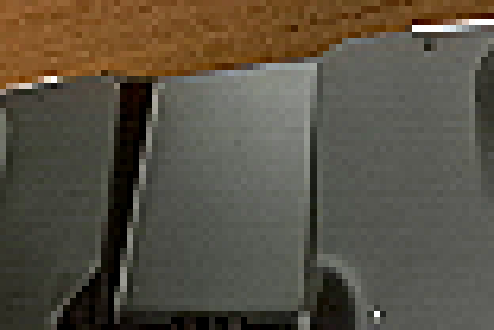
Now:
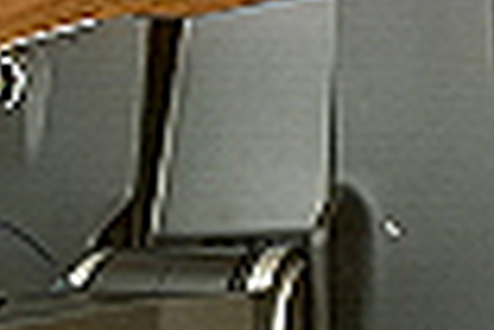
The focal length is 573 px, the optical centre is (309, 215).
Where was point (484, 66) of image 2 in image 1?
[468, 151]
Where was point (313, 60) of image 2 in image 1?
[291, 132]
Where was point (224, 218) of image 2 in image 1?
[200, 295]
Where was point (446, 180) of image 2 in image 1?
[431, 265]
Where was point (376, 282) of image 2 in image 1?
out of view
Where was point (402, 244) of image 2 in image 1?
out of view
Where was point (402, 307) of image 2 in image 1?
out of view
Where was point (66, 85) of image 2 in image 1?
[27, 148]
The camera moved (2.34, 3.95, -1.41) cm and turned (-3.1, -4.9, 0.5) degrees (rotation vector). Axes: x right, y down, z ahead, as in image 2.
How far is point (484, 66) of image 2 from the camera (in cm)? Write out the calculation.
Match in image 1: (468, 151)
Lens distortion: small
With the camera's turn undone = (468, 151) rotated by (3.1, 4.9, -0.5) degrees = (523, 115)
Disparity in y = 115 − 66 = 49 px
Pixels from centre = 115 − 215 = -100 px
Depth = (focal length × move down − pixels from centre × move ahead) / disparity = (573 × 3.95 − (-100) × (-1.41)) / 49 = (2263.35 − 141) / 49 = 2122.35 / 49 = 43.3 cm
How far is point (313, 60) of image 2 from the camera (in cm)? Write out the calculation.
Match in image 1: (291, 132)
Lens distortion: small
With the camera's turn undone = (291, 132) rotated by (3.1, 4.9, -0.5) degrees = (339, 100)
Disparity in y = 100 − 60 = 40 px
Pixels from centre = 100 − 215 = -115 px
Depth = (focal length × move down − pixels from centre × move ahead) / disparity = (573 × 3.95 − (-115) × (-1.41)) / 40 = (2263.35 − 162.15) / 40 = 2101.2 / 40 = 52.5 cm
